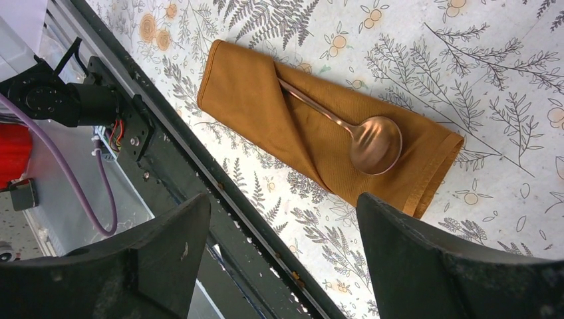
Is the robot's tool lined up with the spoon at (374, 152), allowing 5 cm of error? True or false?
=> False.
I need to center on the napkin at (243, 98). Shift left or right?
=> Left.
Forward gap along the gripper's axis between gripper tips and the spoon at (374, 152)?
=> 75 mm.
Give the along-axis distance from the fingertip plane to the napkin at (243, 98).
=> 165 mm.
